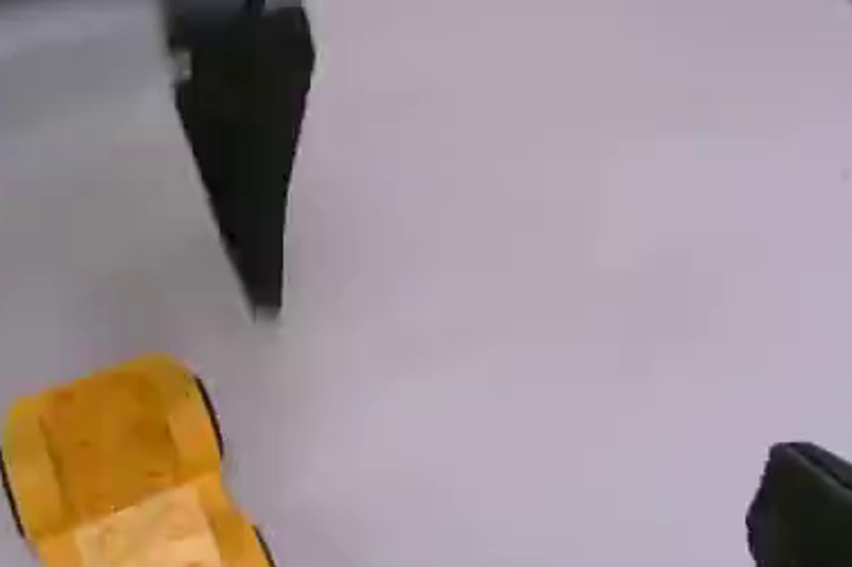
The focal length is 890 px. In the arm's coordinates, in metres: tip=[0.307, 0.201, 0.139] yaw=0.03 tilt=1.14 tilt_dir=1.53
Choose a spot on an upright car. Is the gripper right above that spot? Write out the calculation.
Upright car: pixel (114, 436)
Where the gripper would land: below the image
Gap right in the image ≈ -0.044 m
Gap up in the image ≈ 0.067 m
Image right, in the arm's axes = (cos(yaw), sin(yaw)) = (cos(0.03), sin(0.03)) = (1.000, 0.030)
Image up, in the arm's axes = (-sin(yaw), cos(yaw)) = (-0.030, 1.000)
Move = gap right × image right + gap up × image up = -0.044 × (1.000, 0.030) + 0.067 × (-0.030, 1.000) = (-0.046, 0.066) m
Goal = tip + move = (0.307, 0.201) + (-0.046, 0.066) = (0.261, 0.267) m
Length of the move = √((-0.046)² + 0.066²) = 0.080 m
Lined up (within 0.02 m)? 0.080 ≥ 0.02, so no
